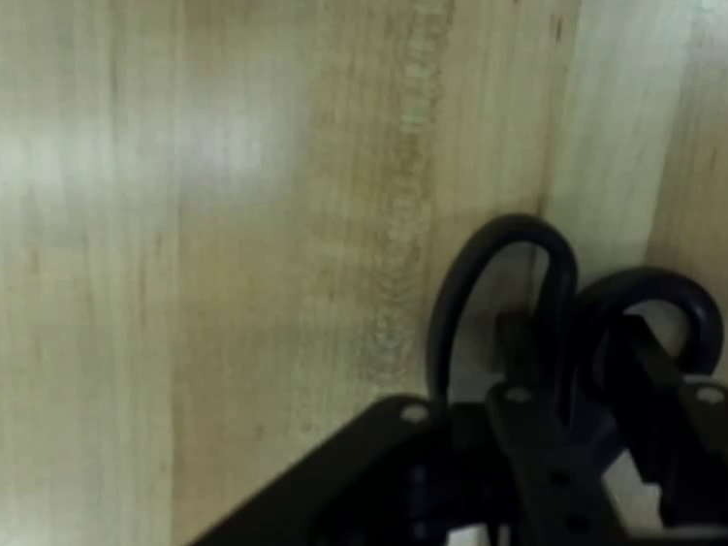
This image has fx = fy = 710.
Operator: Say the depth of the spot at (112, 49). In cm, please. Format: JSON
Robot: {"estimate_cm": 14.6}
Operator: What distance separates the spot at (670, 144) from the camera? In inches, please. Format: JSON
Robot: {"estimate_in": 6.1}
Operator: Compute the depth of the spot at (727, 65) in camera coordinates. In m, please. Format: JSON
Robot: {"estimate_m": 0.151}
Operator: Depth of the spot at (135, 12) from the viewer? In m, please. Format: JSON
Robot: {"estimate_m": 0.144}
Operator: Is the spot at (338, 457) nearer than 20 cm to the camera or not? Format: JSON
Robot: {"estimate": true}
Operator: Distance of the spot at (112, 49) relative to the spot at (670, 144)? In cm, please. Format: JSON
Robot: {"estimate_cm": 11.9}
